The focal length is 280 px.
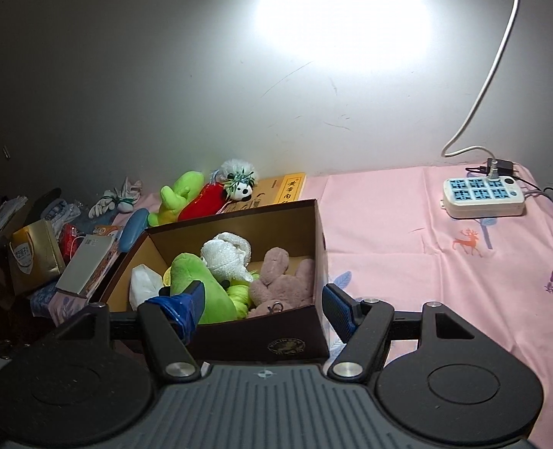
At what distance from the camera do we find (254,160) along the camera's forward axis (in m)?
0.746

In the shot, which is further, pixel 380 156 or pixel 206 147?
pixel 206 147

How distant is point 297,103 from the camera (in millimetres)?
621

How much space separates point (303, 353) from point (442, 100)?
58.3 cm

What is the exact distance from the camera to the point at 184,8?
522 mm

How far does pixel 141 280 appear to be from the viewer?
41.6 cm

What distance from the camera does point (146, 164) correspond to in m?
0.848

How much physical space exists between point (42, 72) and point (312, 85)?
1029mm

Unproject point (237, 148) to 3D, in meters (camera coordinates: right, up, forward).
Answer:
(-0.102, 0.200, 0.737)

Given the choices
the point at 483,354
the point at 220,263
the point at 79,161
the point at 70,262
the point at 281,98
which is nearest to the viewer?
the point at 483,354

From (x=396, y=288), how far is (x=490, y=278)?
154 millimetres

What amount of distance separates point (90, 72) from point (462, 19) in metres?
1.039

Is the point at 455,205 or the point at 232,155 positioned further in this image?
the point at 232,155

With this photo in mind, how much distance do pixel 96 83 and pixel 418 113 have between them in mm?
931

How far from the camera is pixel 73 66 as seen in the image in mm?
673

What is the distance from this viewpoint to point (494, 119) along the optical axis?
1.618 feet

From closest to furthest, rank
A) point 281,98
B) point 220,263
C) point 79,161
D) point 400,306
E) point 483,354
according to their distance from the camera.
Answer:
1. point 483,354
2. point 400,306
3. point 220,263
4. point 281,98
5. point 79,161

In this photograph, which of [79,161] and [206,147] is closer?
[206,147]

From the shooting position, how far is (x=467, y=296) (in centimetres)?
32.5

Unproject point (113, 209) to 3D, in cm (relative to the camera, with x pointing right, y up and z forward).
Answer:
(-58.2, 5.0, 90.5)

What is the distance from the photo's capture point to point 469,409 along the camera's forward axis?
1.50 inches

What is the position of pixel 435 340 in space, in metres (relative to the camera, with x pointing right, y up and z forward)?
(0.043, -0.031, 0.064)

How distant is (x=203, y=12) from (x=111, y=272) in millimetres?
676
